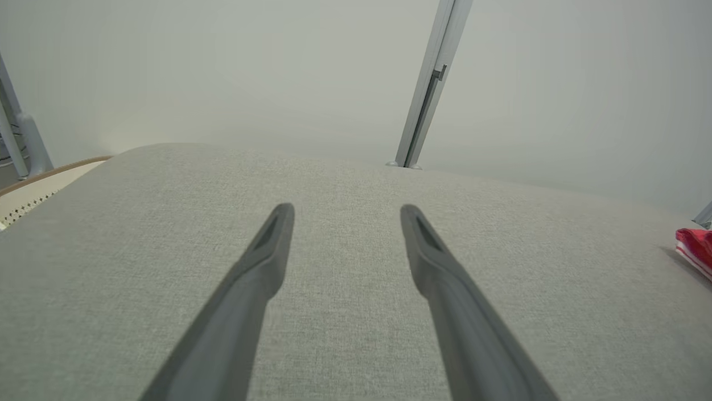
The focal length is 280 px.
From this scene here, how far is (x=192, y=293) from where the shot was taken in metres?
0.212

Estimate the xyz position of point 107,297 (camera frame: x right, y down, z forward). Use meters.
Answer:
(-0.182, 0.071, 0.199)

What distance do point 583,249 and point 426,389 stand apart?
28.4cm

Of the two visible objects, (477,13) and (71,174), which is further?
(71,174)

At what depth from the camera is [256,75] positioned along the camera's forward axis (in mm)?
645

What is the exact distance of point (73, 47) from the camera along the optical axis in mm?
596

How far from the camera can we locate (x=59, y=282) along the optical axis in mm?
203

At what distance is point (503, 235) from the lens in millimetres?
333

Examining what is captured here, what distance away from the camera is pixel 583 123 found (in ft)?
2.359

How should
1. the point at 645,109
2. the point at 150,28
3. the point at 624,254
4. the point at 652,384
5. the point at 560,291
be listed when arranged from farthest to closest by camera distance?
the point at 645,109
the point at 150,28
the point at 624,254
the point at 560,291
the point at 652,384

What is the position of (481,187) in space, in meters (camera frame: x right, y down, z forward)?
(0.198, -0.020, 0.443)

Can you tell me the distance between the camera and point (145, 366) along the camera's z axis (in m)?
0.168

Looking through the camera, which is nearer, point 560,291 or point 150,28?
point 560,291

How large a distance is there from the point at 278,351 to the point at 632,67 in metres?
0.950

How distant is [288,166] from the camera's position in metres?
0.412

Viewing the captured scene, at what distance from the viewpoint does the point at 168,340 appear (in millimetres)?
181

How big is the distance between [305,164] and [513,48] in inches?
22.10

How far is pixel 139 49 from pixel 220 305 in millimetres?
801

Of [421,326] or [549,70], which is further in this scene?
[549,70]

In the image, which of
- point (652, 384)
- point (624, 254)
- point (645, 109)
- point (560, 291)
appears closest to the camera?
point (652, 384)

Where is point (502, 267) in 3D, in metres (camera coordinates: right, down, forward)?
(0.149, 0.068, 0.285)

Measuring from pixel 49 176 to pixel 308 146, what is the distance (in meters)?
0.643

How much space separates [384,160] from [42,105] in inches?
35.75
